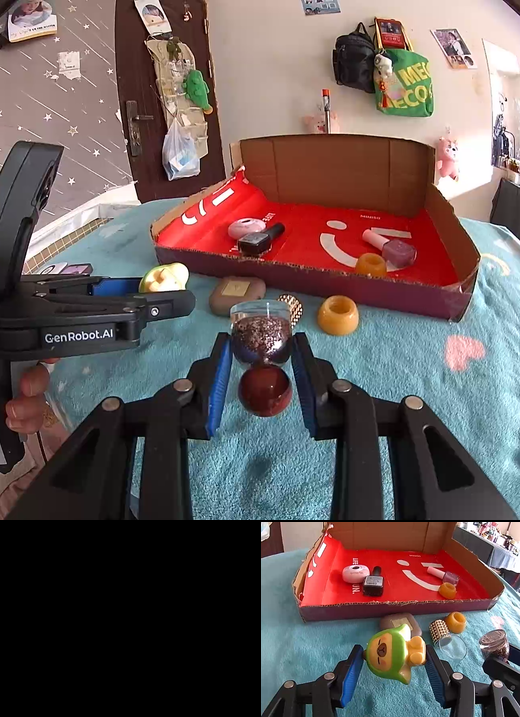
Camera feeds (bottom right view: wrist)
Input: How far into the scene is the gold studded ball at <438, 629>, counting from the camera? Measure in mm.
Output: 186 mm
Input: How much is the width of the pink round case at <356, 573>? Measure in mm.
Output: 51 mm
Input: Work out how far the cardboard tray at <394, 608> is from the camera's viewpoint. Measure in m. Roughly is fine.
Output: 0.19 m
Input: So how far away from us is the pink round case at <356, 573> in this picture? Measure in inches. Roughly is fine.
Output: 10 in
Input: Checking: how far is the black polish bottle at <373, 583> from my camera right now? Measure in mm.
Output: 232 mm
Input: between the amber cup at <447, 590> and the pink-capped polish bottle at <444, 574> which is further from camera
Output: the pink-capped polish bottle
